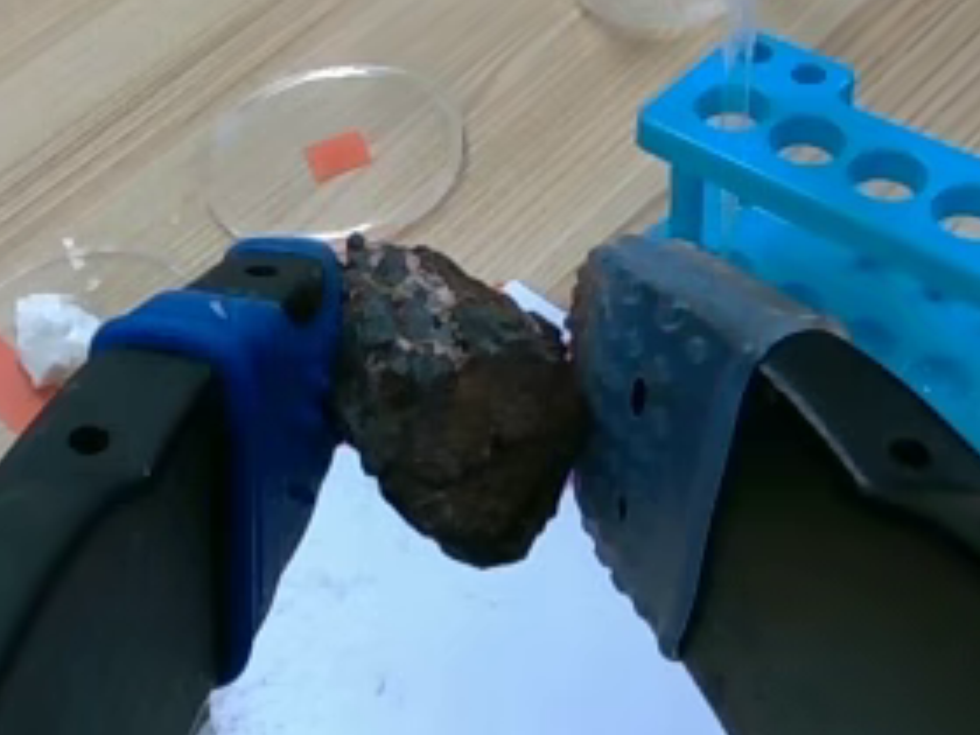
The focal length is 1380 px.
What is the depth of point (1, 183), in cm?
50.1
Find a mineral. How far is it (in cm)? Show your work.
Position in the image: (456, 390)
Opposite edges: (333, 398), (582, 405)
Span in pixels = √((582 − 333)² + (405 − 398)²) = 249 px
Real span ≈ 2.4 cm
Depth = focal length × real span / span in pixels = 1380 × 2.4 / 249 = 13.3 cm
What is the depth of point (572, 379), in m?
0.137
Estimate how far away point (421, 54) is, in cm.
51.1
